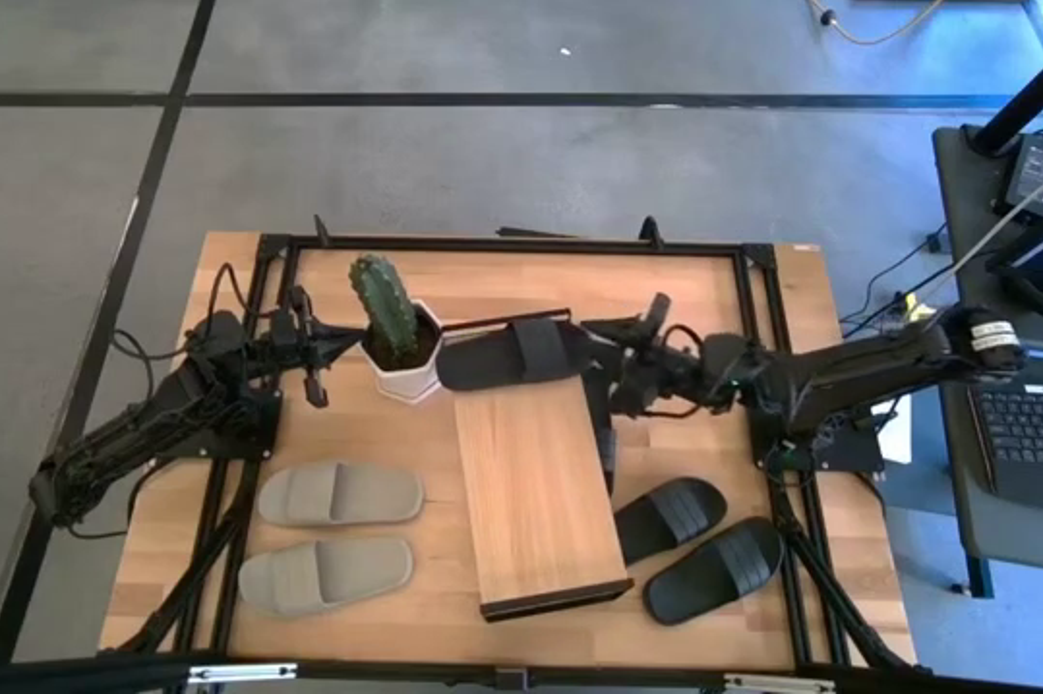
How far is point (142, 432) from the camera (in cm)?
85.1
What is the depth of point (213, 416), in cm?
90.7
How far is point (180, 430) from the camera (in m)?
0.907
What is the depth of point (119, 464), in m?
0.881
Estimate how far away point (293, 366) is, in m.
0.896
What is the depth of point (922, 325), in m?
0.699
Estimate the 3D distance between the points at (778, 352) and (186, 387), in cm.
79.5
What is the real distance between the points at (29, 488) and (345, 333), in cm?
48.4
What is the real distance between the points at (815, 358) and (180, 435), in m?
0.886
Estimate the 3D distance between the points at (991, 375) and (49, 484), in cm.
121.3
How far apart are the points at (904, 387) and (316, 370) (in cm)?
79.5
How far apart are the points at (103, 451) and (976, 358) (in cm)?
109.9
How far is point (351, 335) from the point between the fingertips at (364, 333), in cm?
2.1
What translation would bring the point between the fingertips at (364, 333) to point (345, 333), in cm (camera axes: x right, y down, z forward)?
-2.6, 0.0, -1.2
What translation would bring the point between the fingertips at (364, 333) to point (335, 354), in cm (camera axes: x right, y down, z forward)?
-4.3, 3.2, 0.0
